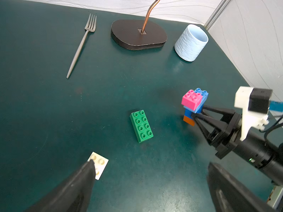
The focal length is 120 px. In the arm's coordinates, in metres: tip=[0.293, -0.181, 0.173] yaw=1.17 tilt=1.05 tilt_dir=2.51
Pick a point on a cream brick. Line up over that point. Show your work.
Cream brick: pixel (99, 164)
Going straight down, the gripper lands at: (120, 175)
Gap right in the picture ≈ -0.039 m
Gap up in the picture ≈ 0.015 m
Picture right, in the arm's axes = (cos(yaw), sin(yaw)) = (cos(1.17), sin(1.17)) = (0.390, 0.921)
Picture up, in the arm's axes = (-sin(yaw), cos(yaw)) = (-0.921, 0.390)
Move = gap right * picture right + gap up * picture up = -0.039 * (0.390, 0.921) + 0.015 * (-0.921, 0.390) = (-0.029, -0.030) m
New position = tip + move = (0.293, -0.181) + (-0.029, -0.030) = (0.264, -0.211) m
Length of the move = sqrt((-0.029)^2 + (-0.030)^2) = 0.042 m
Lined up before moving (within 0.02 m)? 0.042 >= 0.02, so no
